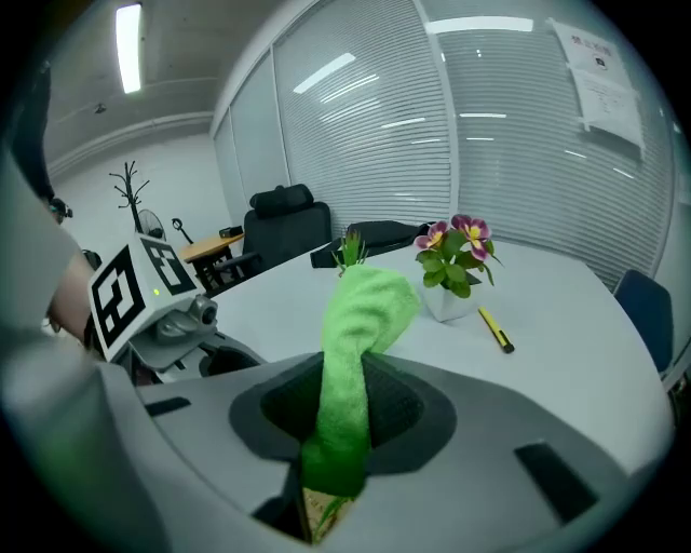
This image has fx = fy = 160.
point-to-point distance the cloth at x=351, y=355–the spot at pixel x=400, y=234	55 centimetres
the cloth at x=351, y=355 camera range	10 centimetres
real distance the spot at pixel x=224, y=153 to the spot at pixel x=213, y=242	163 centimetres
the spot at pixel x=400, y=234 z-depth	57 centimetres
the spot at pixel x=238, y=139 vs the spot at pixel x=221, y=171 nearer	the spot at pixel x=238, y=139
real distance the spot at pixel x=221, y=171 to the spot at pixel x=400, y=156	288 centimetres
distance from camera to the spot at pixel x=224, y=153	174 centimetres
